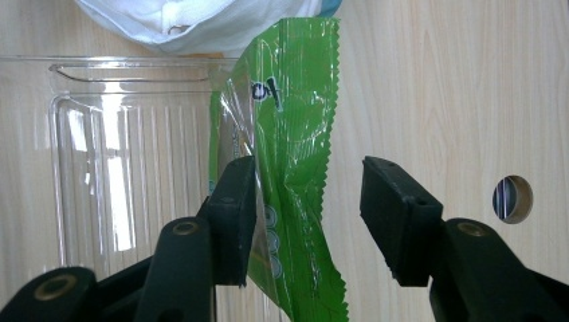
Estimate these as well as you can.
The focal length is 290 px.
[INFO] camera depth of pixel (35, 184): 21.4 cm
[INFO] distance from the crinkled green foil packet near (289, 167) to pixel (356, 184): 17.1 cm
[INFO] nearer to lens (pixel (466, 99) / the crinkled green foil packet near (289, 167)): the crinkled green foil packet near (289, 167)
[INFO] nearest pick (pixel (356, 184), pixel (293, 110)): pixel (293, 110)
